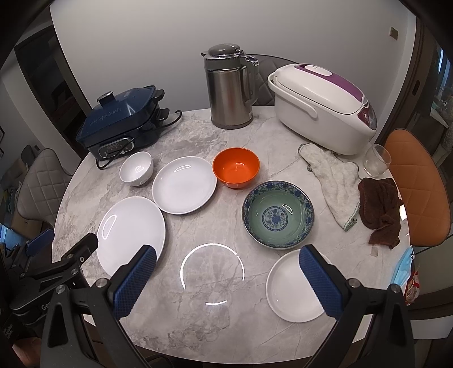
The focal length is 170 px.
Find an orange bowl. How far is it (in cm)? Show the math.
Pixel: (236, 165)
Endpoints: (221, 181), (251, 150)
Apparent size = √((251 - 221)² + (181 - 150)²) = 43 px
Actual size ≈ 11.2 cm
Distance = focal length · actual size / apparent size = 170 · 11.2 / 43 = 44.3 cm
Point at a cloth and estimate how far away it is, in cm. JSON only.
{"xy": [339, 178], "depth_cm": 39.4}
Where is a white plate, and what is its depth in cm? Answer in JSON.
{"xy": [184, 184], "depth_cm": 46.7}
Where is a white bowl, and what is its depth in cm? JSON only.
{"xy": [136, 171], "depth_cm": 51.0}
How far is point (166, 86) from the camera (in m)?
0.871
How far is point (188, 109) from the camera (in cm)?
102.7
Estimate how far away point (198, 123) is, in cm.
60.3
